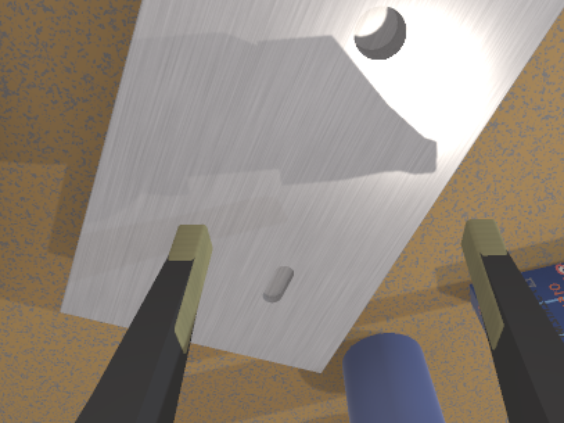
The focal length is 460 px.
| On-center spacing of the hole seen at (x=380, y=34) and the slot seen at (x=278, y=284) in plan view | 10.3 cm |
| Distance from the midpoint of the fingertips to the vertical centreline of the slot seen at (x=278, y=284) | 4.8 cm |
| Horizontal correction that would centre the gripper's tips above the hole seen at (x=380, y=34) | 5.5 cm |
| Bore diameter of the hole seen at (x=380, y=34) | 1.6 cm |
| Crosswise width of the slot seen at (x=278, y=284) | 0.8 cm |
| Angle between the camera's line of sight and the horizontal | 56 deg |
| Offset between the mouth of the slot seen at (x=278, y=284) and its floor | 0.4 cm |
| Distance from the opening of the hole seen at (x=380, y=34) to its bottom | 1.3 cm |
